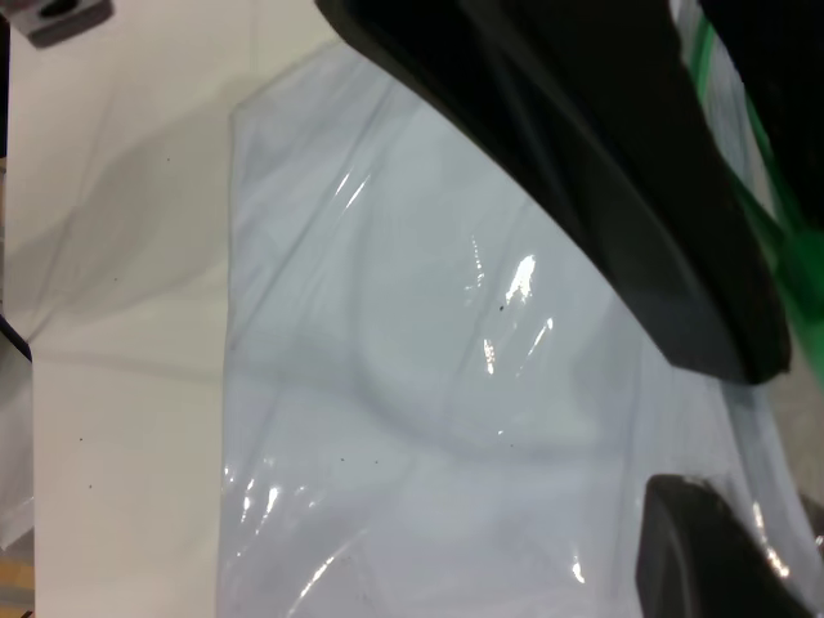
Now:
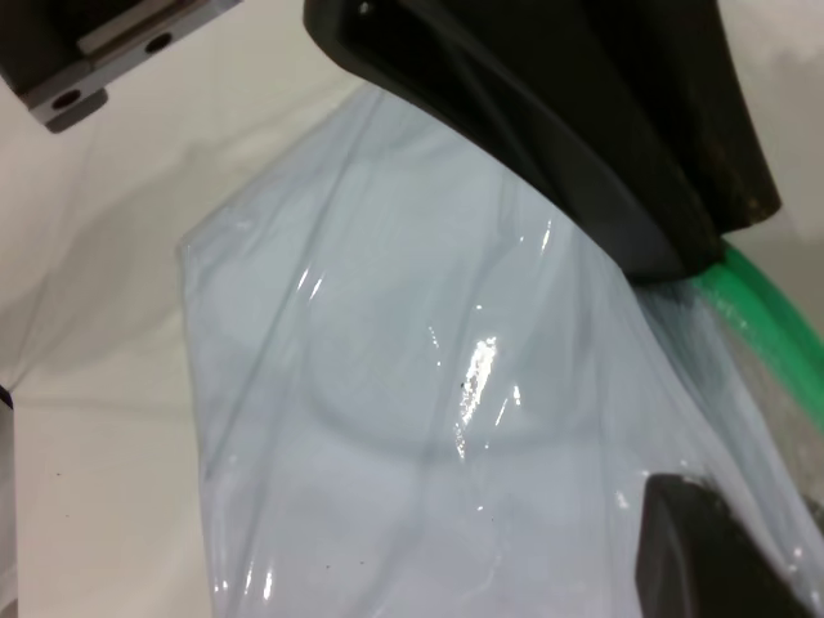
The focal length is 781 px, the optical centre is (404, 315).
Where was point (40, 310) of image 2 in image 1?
[64, 251]
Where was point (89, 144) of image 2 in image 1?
[123, 71]
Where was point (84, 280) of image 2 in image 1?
[114, 222]
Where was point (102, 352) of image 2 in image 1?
[132, 305]
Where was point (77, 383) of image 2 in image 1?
[104, 337]
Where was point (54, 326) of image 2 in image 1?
[80, 271]
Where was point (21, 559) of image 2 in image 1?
[36, 526]
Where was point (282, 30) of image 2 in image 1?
out of view
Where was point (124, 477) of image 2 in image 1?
[153, 449]
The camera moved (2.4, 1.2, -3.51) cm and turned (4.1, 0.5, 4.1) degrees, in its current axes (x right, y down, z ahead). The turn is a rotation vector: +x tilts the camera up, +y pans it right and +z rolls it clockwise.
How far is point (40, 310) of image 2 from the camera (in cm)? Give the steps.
Same point in image 1: (64, 251)
Lens distortion: small
Corrected for the turn = (64, 251) rotated by (-4.1, -0.5, -4.1) degrees = (55, 332)
Shift in y = 332 - 310 = 22 px
Pixels from centre = 332 - 315 = 17 px
Depth = (focal length · move down - pixels from centre · move ahead) / shift = (781 · 1.2 - 17 · (-3.51)) / 22 = (937.2 - (-59.67)) / 22 = 996.87 / 22 = 45.3 cm
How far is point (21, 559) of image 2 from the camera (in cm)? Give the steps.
Same point in image 1: (36, 526)
Lens distortion: small
Corrected for the turn = (36, 526) rotated by (-4.1, -0.5, -4.1) degrees = (37, 615)
Shift in y = 615 - 559 = 56 px
Pixels from centre = 615 - 315 = 300 px
Depth = (focal length · move down - pixels from centre · move ahead) / shift = (781 · 1.2 - 300 · (-3.51)) / 56 = (937.2 - (-1053)) / 56 = 1990.2 / 56 = 35.5 cm
